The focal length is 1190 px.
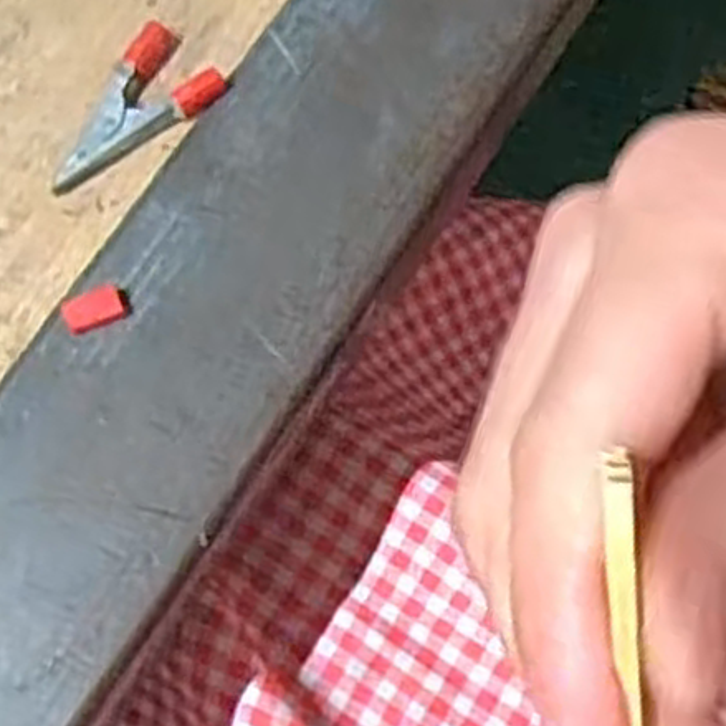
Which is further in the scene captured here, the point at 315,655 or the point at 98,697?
the point at 315,655

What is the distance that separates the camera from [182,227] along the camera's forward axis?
270mm

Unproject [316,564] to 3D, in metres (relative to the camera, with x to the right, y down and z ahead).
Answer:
(-0.013, 0.054, 0.328)

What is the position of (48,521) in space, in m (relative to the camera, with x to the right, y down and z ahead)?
(-0.066, 0.033, 0.250)

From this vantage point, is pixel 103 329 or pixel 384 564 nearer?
pixel 103 329

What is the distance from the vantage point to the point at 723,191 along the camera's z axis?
0.16 meters

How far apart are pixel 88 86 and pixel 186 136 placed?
2.8 centimetres

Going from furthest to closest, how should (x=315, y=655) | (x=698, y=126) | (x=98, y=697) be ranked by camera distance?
(x=315, y=655) > (x=98, y=697) > (x=698, y=126)

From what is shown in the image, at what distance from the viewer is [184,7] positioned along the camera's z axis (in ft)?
0.94

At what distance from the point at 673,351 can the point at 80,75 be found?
0.18 m

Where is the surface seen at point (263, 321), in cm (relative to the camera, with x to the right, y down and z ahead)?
(-2.2, -0.9, 26.4)

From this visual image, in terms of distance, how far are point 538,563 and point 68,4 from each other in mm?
198

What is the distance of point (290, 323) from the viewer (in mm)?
264

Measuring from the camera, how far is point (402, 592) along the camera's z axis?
1.077ft

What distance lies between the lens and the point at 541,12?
291 mm

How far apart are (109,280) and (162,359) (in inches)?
0.89

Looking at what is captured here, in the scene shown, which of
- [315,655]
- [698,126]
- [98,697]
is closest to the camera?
[698,126]

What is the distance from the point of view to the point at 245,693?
0.30 m

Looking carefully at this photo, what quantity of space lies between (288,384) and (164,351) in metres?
0.03

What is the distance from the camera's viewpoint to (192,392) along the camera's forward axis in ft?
0.85

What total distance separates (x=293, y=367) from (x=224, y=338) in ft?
0.06

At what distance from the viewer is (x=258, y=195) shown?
272 mm
